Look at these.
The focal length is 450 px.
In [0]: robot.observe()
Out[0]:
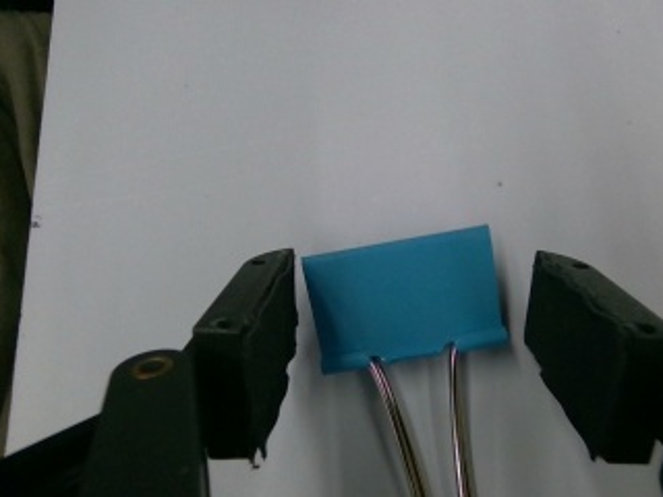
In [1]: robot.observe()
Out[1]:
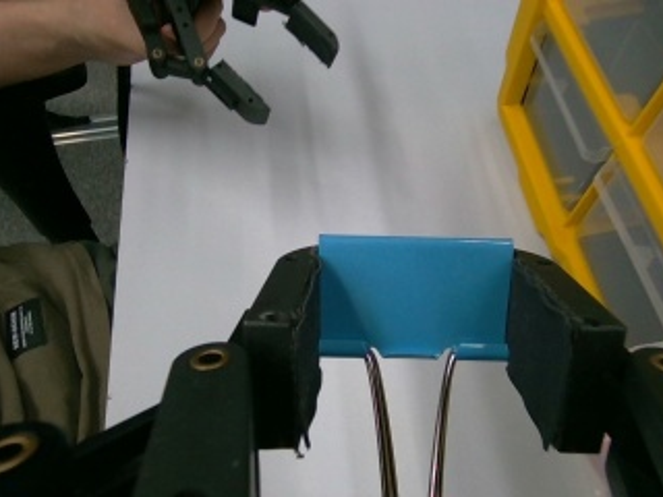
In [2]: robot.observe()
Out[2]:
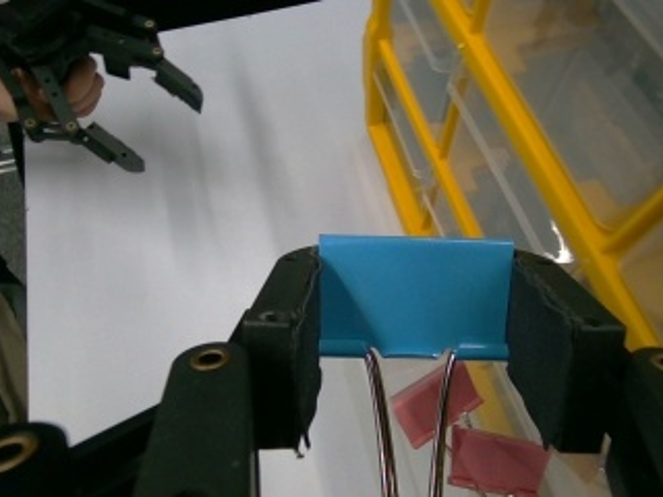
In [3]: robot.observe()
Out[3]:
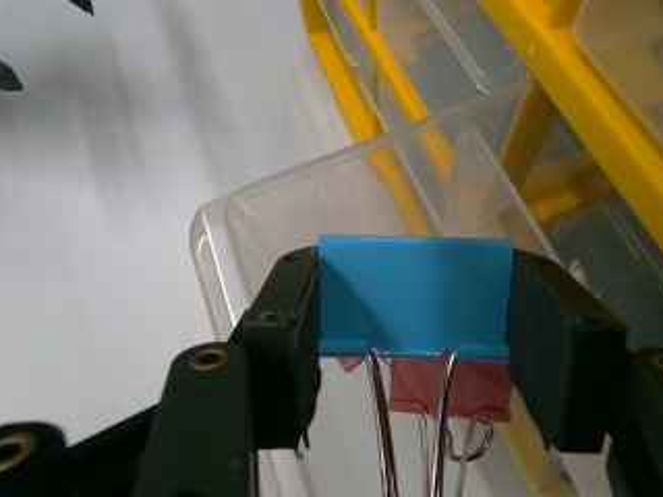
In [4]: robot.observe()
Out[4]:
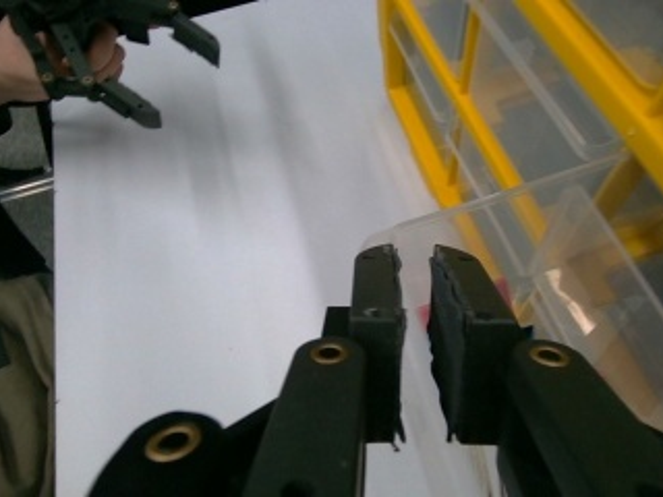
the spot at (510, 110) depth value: 22.7 cm
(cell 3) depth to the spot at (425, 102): 20.9 cm
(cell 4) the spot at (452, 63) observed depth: 28.0 cm
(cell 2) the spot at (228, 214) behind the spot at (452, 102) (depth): 17.7 cm
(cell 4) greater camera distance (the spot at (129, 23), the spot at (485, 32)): the spot at (129, 23)
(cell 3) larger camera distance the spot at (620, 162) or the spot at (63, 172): the spot at (63, 172)
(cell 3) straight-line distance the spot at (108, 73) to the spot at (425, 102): 33.1 cm
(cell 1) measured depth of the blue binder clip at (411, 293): 8.4 cm
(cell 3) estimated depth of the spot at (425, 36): 17.9 cm
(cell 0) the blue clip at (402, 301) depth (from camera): 9.5 cm
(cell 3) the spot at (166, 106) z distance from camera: 39.5 cm
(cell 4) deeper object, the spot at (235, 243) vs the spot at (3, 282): the spot at (3, 282)
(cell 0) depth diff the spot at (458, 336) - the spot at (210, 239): -2.9 cm
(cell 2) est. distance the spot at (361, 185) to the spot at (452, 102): 18.9 cm
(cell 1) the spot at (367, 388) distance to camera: 29.7 cm
